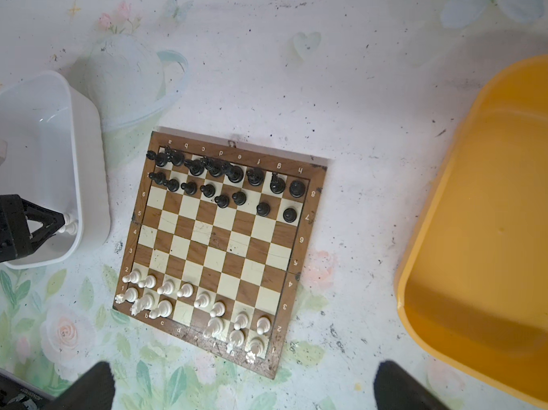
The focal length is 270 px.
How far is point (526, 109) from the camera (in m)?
0.259
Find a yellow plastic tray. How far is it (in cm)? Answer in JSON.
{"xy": [517, 271], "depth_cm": 26.1}
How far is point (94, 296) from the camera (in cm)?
41.0
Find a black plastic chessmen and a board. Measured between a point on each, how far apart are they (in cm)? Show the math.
Black plastic chessmen: pixel (298, 186), depth ≈ 30.7 cm
Board: pixel (231, 251), depth ≈ 33.2 cm
Difference in the image plane ≈ 10.5 cm
Depth difference = 33.2 - 30.7 = 2.5 cm
Distance = √(difference in the image plane² + depth difference²) = √(10.5² + 2.5²) = 10.8 cm
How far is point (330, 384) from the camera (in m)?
0.310
